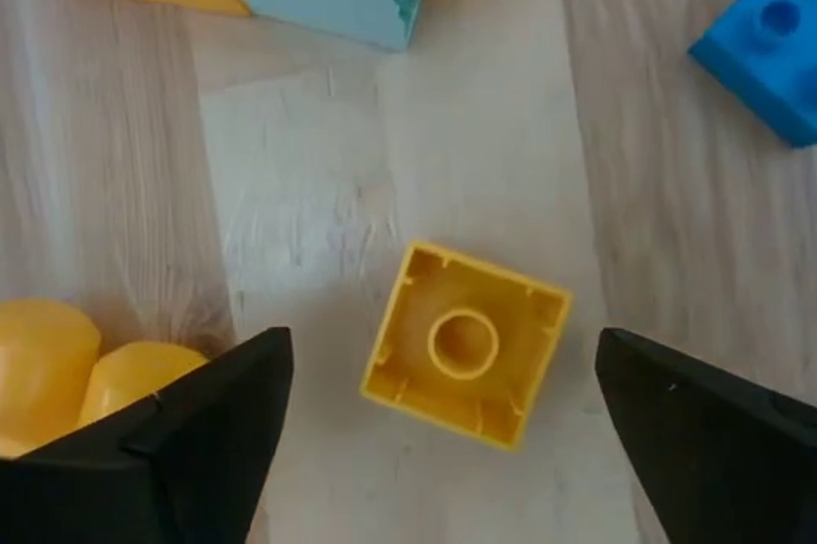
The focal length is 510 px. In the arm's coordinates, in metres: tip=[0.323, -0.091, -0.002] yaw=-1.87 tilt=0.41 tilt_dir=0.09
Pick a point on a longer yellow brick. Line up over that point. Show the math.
Longer yellow brick: at (33, 363)
Spot straight below the gripper: (451, 354)
Gap right in the picture ~ -0.086 m
Gap up in the picture ~ -0.002 m
Picture right, in the arm's axes = (cos(yaw), sin(yaw)) = (cos(-1.87), sin(-1.87)) = (-0.295, -0.956)
Picture up, in the arm's axes = (-sin(yaw), cos(yaw)) = (0.956, -0.295)
Move = gap right * picture right + gap up * picture up = -0.086 * (-0.295, -0.956) + (-0.002) * (0.956, -0.295) = (0.023, 0.083) m
New position = tip + move = (0.323, -0.091) + (0.023, 0.083) = (0.346, -0.008) m
Length of the move = sqrt(0.023**2 + 0.083**2) = 0.086 m
Lined up to begin with (within 0.02 m)? 0.086 >= 0.02, so no
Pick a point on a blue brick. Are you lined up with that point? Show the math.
Blue brick: at (809, 57)
Spot straight below the gripper: (451, 354)
Gap right in the picture ~ 0.071 m
Gap up in the picture ~ 0.059 m
Picture right, in the arm's axes = (cos(yaw), sin(yaw)) = (cos(-1.87), sin(-1.87)) = (-0.295, -0.956)
Picture up, in the arm's axes = (-sin(yaw), cos(yaw)) = (0.956, -0.295)
Move = gap right * picture right + gap up * picture up = 0.071 * (-0.295, -0.956) + 0.059 * (0.956, -0.295) = (0.035, -0.085) m
New position = tip + move = (0.323, -0.091) + (0.035, -0.085) = (0.358, -0.176) m
Length of the move = sqrt(0.035**2 + (-0.085)**2) = 0.092 m
Lined up (within 0.02 m)? 0.092 >= 0.02, so no
